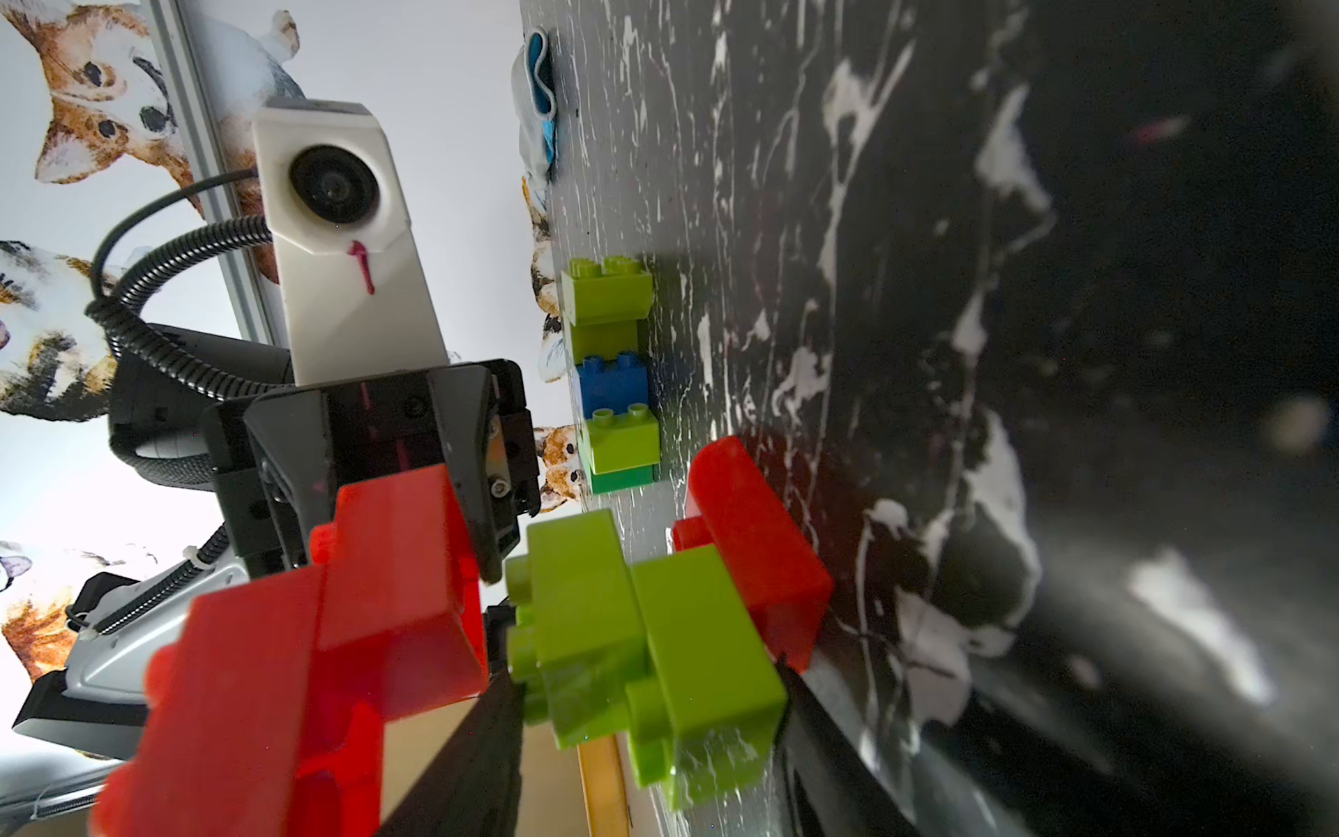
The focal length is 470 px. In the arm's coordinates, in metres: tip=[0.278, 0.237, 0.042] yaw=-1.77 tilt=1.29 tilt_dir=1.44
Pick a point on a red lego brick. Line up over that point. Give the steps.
Red lego brick: at (783, 582)
Spot straight below the gripper: (804, 649)
Error right in the picture ≈ 0.002 m
Error up in the picture ≈ 0.023 m
Picture right, in the arm's axes = (cos(yaw), sin(yaw)) = (cos(-1.77), sin(-1.77)) = (-0.198, -0.980)
Picture up, in the arm's axes = (-sin(yaw), cos(yaw)) = (0.980, -0.198)
Move = error right × picture right + error up × picture up = 0.002 × (-0.198, -0.980) + 0.023 × (0.980, -0.198) = (0.022, -0.007) m
Target = tip + move = (0.278, 0.237) + (0.022, -0.007) = (0.300, 0.230) m
Length of the move = √(0.022² + (-0.007)²) = 0.023 m
Already lined up (within 0.02 m)? 0.023 ≥ 0.02, so no
